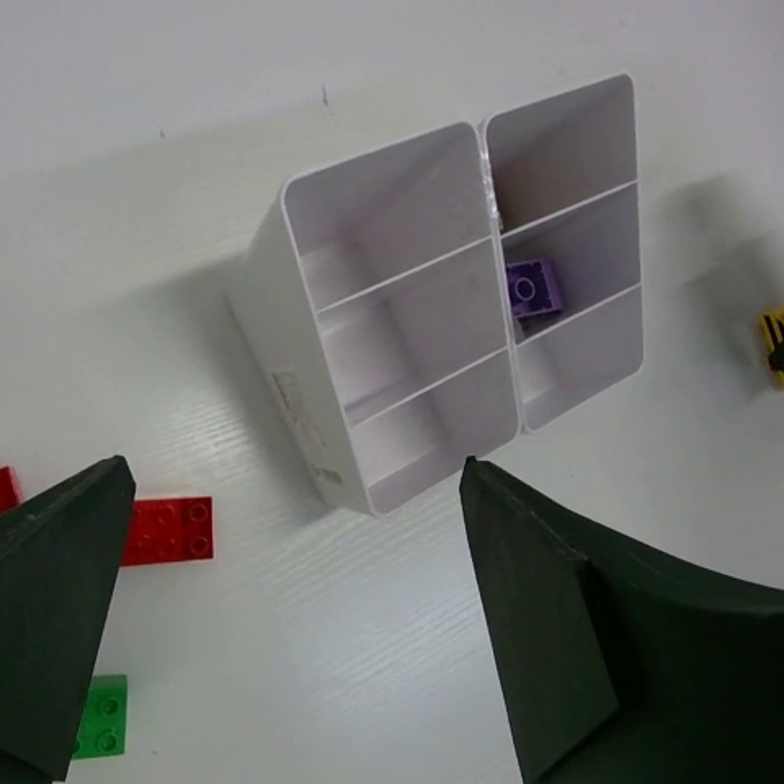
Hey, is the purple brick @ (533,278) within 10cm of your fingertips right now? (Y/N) N
